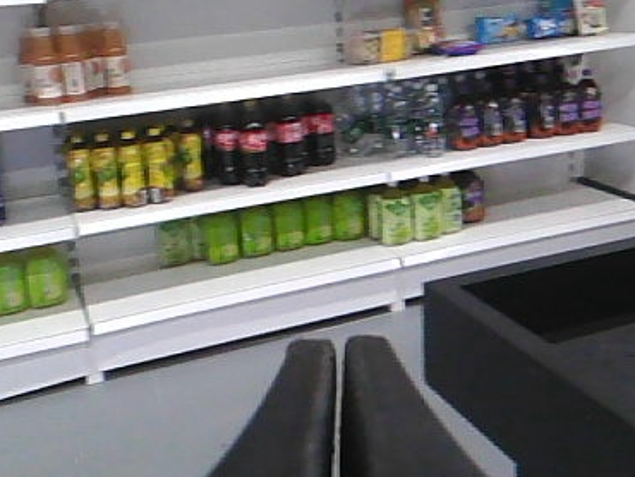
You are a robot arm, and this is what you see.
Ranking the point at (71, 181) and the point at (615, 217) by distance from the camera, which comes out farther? the point at (615, 217)
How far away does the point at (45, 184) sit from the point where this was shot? approximately 8.0 ft
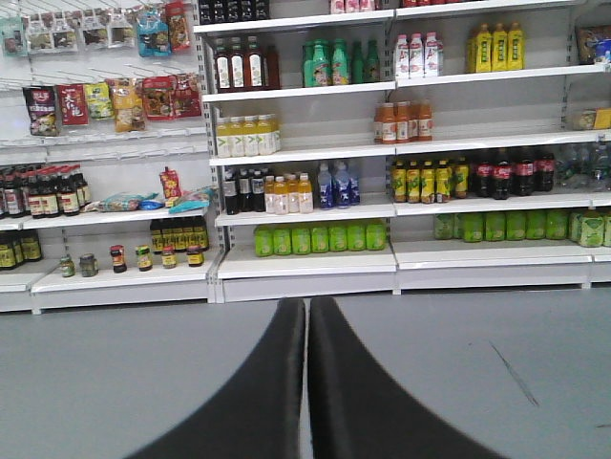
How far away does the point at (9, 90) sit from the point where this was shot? approximately 8.1 ft
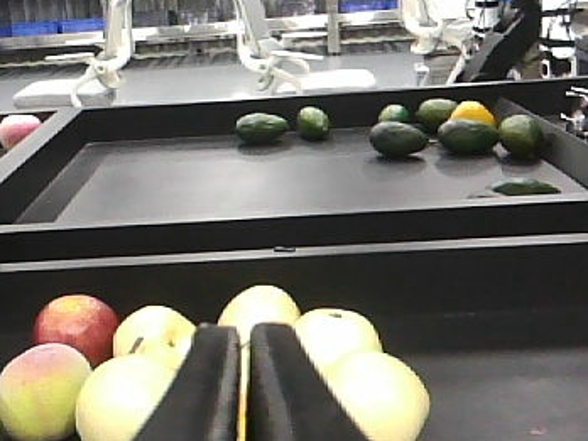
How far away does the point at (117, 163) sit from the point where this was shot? approximately 4.7 ft
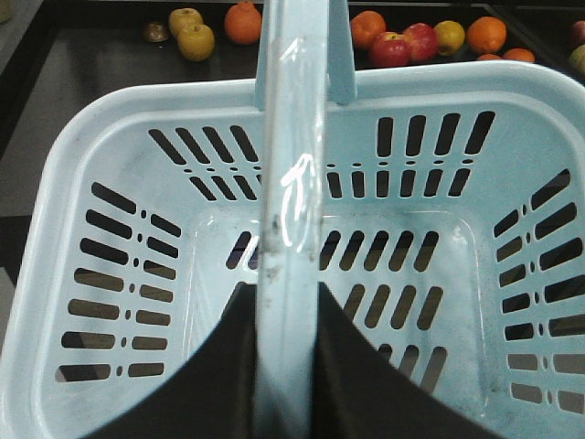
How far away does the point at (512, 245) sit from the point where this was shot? approximately 1.0 ft
